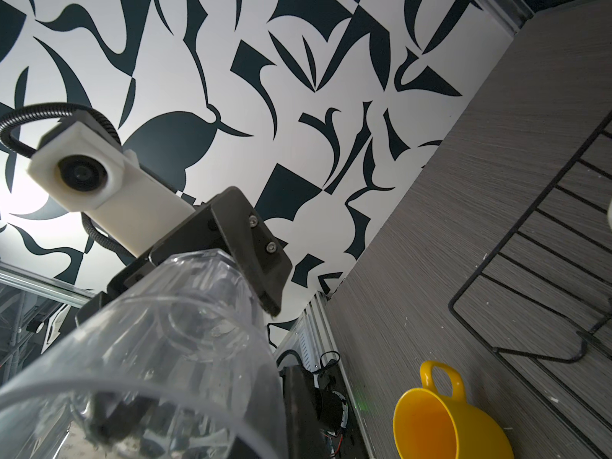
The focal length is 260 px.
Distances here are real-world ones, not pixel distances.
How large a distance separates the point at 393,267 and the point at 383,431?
0.262 meters

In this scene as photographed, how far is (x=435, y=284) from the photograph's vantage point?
44.6 centimetres

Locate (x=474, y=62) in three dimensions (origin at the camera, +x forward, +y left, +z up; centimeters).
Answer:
(56.8, -34.0, 31.9)

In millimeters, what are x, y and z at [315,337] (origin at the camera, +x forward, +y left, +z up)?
(662, -20, -258)

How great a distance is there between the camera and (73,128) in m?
0.116

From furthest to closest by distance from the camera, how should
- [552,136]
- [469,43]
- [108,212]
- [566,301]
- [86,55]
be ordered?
[469,43], [86,55], [552,136], [566,301], [108,212]

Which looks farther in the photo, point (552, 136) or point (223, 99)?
point (223, 99)

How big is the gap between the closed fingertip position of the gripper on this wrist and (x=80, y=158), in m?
0.141

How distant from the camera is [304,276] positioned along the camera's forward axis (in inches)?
28.06

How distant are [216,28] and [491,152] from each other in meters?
0.524

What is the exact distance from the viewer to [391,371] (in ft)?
1.495

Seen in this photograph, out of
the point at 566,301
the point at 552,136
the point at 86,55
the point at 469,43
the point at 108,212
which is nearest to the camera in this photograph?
the point at 108,212

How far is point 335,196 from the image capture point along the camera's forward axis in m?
0.635

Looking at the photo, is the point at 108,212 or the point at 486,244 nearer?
the point at 108,212

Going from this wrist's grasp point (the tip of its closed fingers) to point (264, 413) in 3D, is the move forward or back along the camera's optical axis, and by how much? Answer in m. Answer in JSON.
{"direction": "back", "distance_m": 0.032}

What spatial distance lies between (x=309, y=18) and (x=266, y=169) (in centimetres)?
27.5

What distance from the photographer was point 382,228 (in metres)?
0.615

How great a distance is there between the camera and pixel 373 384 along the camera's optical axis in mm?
474

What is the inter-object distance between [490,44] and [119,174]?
2.332 feet

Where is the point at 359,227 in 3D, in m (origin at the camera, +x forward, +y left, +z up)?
(0.680, -0.132, 0.005)

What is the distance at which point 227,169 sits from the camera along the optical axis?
566mm

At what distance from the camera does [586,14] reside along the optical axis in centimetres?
43.9

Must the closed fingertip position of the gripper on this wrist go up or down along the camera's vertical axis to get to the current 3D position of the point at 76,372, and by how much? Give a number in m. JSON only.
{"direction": "up", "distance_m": 0.021}

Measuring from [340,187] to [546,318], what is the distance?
0.409 meters

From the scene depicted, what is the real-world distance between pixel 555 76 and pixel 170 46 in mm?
639

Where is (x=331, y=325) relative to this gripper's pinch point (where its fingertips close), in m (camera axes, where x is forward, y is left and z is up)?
(0.551, -0.069, -0.172)

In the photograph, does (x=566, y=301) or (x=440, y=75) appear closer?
(x=566, y=301)
